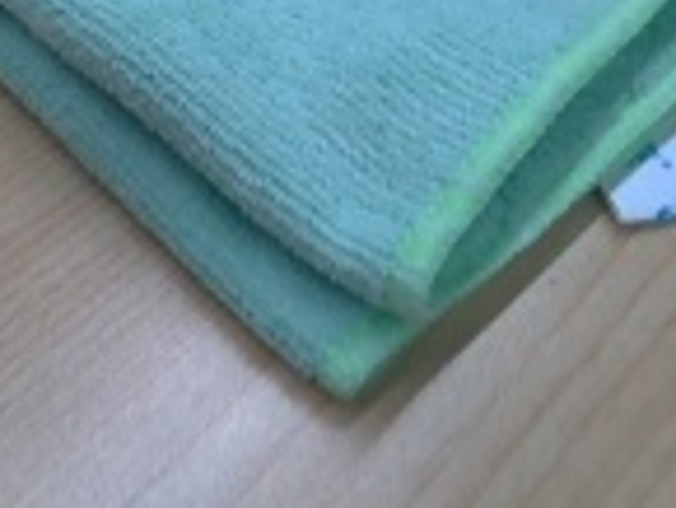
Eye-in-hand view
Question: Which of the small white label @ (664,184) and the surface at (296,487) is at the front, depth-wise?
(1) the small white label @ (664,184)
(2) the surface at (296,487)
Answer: (2) the surface at (296,487)

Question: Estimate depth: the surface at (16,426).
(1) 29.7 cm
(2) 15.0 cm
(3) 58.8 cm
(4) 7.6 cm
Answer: (2) 15.0 cm

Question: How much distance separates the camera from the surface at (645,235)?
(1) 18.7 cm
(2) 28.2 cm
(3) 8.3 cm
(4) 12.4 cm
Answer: (1) 18.7 cm

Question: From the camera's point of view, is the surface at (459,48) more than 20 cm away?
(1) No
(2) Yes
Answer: (1) No

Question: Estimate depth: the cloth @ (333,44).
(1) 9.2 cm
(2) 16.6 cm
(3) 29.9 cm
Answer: (2) 16.6 cm

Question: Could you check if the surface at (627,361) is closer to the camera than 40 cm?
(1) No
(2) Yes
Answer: (2) Yes

